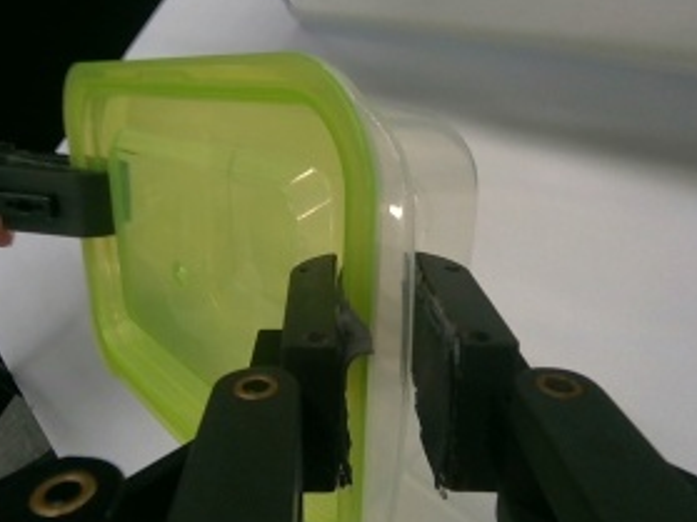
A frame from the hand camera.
| range to the spot at pixel x=193, y=290 | 18.3 centimetres |
| range to the spot at pixel x=658, y=51 | 21.1 centimetres |
| range to the spot at pixel x=458, y=83 | 26.7 centimetres |
| range to the spot at pixel x=630, y=320 | 18.6 centimetres |
